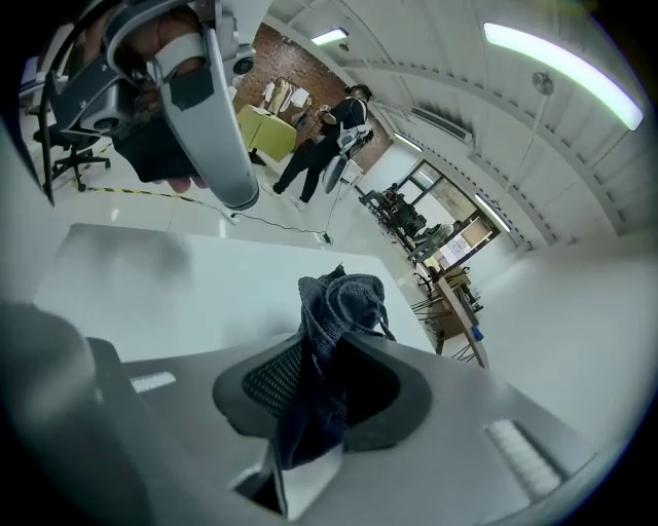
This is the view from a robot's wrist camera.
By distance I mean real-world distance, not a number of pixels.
The distance separating the spot at pixel (229,235) and the spot at pixel (452,253) is roughly 527 cm.
In the comparison between the spot at pixel (238,333) and the spot at pixel (305,214), the closer to the camera is the spot at pixel (238,333).
From where the picture was taken, the spot at pixel (248,143) is about 168 cm away.
The range from the camera to the spot at pixel (229,235) is 108 cm.
Depth-wise, of the spot at pixel (468,263) and the spot at pixel (316,226), the nearer is the spot at pixel (316,226).
Along the camera's viewing axis, the spot at pixel (452,253) is 386 cm out.
The Euclidean distance from the spot at pixel (305,214) to the spot at pixel (238,333) measures 206 cm.
